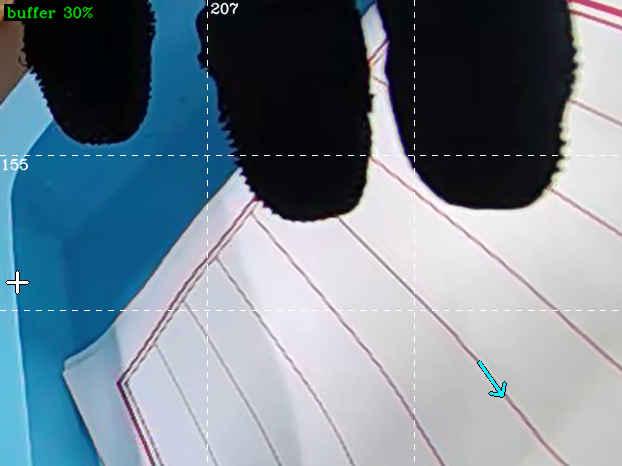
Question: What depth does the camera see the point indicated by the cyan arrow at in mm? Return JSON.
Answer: {"estimate_mm": 170}

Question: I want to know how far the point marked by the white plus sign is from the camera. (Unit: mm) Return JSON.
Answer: {"estimate_mm": 223}

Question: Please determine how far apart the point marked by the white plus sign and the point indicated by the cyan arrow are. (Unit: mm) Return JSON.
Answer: {"estimate_mm": 118}

